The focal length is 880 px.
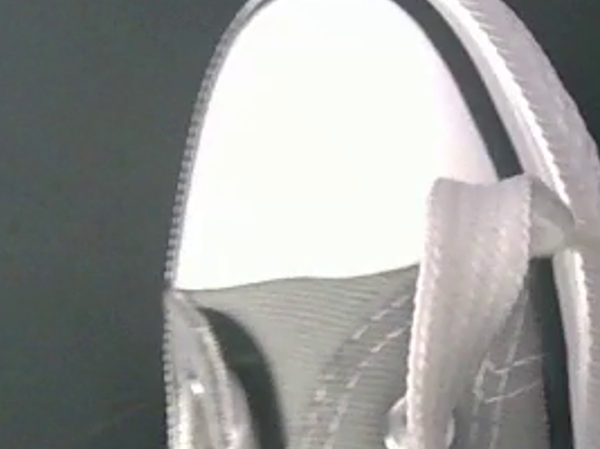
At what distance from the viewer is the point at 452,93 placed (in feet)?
0.485

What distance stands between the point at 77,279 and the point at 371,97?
10.7 centimetres

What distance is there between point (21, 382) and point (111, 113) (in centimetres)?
7.5

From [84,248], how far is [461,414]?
0.153m

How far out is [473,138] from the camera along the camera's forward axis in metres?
0.143

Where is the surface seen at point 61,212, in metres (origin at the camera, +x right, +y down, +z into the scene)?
(-0.062, -0.003, 0.243)

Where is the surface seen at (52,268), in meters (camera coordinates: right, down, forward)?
(-0.064, 0.012, 0.241)

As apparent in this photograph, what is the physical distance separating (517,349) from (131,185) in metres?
0.138

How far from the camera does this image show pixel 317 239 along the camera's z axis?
163mm

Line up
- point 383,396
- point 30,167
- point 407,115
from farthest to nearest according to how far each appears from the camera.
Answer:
point 30,167 → point 407,115 → point 383,396

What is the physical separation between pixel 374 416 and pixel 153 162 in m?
0.128

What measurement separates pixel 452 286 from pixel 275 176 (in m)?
0.082

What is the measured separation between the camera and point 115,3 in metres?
0.243

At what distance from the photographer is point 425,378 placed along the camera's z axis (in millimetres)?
96

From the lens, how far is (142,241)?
22.2 centimetres

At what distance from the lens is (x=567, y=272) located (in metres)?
0.114

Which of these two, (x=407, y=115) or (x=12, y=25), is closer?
(x=407, y=115)

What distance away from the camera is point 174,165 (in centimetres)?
21.9

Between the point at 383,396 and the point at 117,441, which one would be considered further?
the point at 117,441

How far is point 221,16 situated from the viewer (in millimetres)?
217

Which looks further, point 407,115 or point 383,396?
point 407,115

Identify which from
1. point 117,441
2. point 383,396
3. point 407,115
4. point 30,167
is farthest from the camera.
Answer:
point 30,167

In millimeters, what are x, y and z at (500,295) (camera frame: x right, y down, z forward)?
(24, 8, 102)
